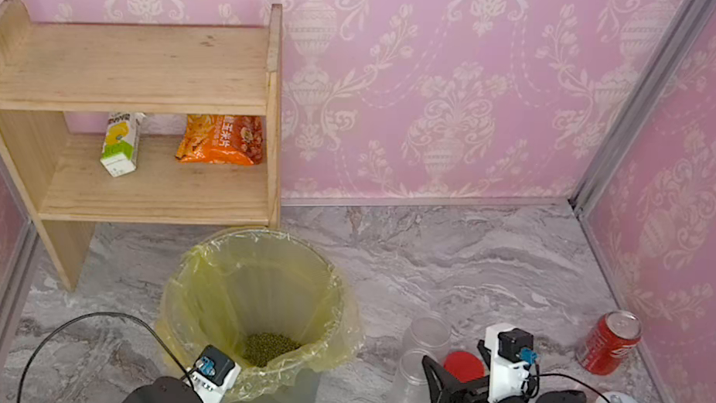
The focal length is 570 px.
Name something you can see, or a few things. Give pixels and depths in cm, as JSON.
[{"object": "wooden two-tier shelf", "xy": [100, 124], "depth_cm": 99.0}, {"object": "orange snack bag", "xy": [208, 139], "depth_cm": 96.6}, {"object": "green white carton box", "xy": [119, 155], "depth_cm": 94.5}, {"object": "pile of green mung beans", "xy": [263, 346], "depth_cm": 98.6}, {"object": "red soda can", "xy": [614, 335], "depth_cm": 90.1}]
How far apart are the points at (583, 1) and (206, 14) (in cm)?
61.3
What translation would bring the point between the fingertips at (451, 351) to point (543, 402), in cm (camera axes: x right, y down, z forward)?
4.1, 2.4, -18.3
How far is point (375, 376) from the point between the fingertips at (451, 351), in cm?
21.3
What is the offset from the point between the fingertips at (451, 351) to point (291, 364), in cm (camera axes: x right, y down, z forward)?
-22.1, 0.0, -9.8
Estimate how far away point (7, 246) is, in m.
1.176
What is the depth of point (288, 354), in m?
0.709
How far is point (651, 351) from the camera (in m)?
1.053
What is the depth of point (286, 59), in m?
0.987
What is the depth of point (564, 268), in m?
1.123
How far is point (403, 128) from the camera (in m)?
1.108
